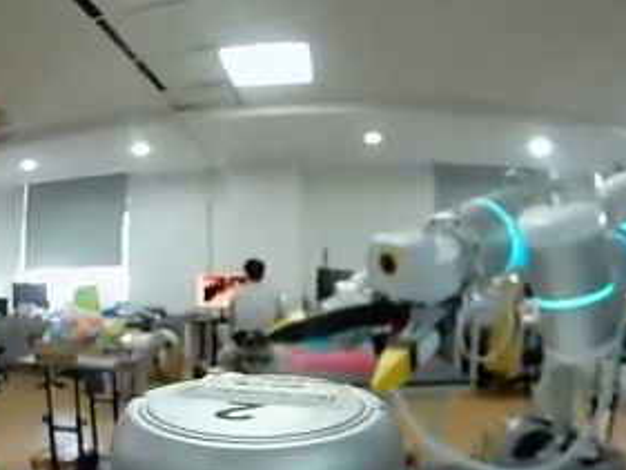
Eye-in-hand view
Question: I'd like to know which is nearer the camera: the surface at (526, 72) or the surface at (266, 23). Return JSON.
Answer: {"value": "surface at (266, 23)"}

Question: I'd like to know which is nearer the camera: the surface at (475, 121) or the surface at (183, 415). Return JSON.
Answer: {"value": "surface at (183, 415)"}

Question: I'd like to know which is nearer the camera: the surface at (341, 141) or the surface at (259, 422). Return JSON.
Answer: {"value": "surface at (259, 422)"}

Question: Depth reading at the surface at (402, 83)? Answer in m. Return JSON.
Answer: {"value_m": 3.61}

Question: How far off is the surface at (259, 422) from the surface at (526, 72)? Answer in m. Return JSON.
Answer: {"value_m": 3.75}

